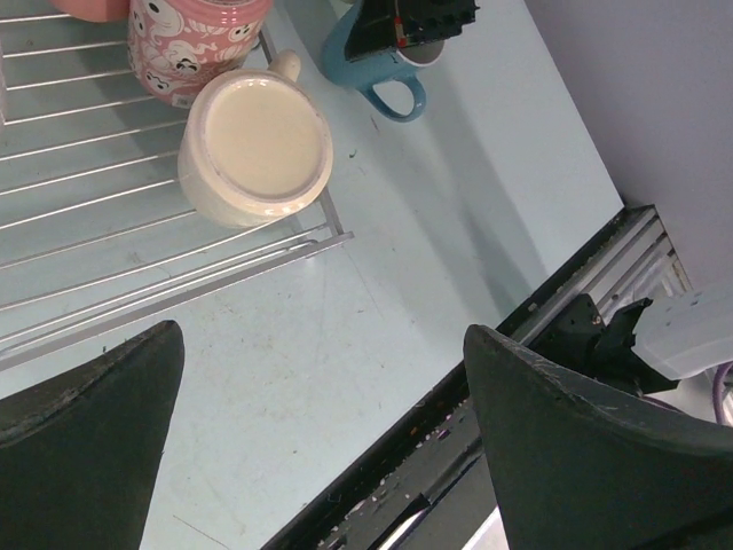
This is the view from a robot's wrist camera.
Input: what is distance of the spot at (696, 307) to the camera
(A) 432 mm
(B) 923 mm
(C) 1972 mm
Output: A
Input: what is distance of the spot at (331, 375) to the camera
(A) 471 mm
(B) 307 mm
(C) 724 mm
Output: A
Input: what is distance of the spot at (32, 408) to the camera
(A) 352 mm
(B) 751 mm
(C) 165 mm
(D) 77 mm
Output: D
